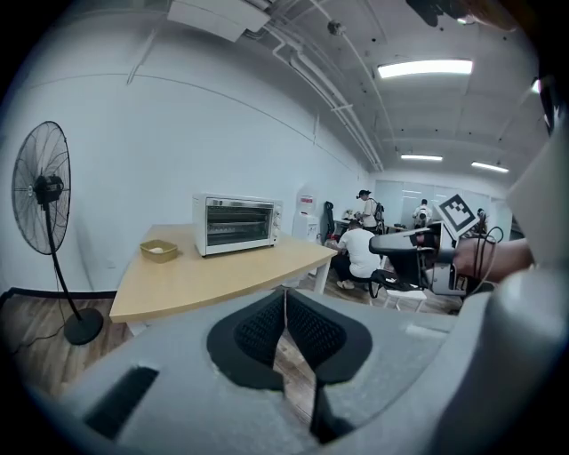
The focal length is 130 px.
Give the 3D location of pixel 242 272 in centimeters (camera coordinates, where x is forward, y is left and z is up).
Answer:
(45.9, 15.2, -17.0)

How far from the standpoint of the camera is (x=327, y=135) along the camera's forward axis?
2357 millimetres

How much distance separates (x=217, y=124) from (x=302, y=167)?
1.36 metres

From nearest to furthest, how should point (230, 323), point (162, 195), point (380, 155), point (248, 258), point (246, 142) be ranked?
point (230, 323) < point (248, 258) < point (162, 195) < point (246, 142) < point (380, 155)

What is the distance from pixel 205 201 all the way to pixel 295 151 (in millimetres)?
1818

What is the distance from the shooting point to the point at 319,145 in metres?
2.23

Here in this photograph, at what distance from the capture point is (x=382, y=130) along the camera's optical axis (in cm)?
298.2

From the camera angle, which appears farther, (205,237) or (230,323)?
(205,237)

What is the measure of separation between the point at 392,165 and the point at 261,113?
492.0cm

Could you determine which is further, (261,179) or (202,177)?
(261,179)

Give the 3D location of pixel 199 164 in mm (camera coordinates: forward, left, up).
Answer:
(1096, 810, 582)

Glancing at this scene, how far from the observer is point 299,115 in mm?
1771

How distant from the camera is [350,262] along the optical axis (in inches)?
62.16

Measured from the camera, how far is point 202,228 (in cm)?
47.8

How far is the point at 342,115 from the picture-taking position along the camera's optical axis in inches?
76.07

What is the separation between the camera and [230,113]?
1.15 metres

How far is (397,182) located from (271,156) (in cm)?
475.0

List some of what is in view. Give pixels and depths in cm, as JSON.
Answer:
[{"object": "toaster oven", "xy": [236, 224], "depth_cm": 61.0}]
